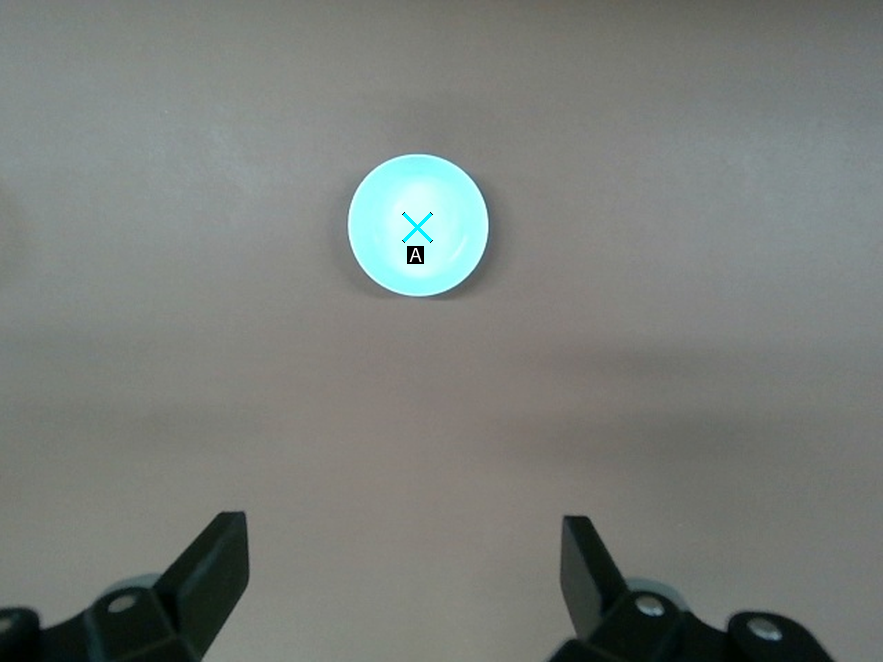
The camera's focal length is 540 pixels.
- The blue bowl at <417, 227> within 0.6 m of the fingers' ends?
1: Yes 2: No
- 1
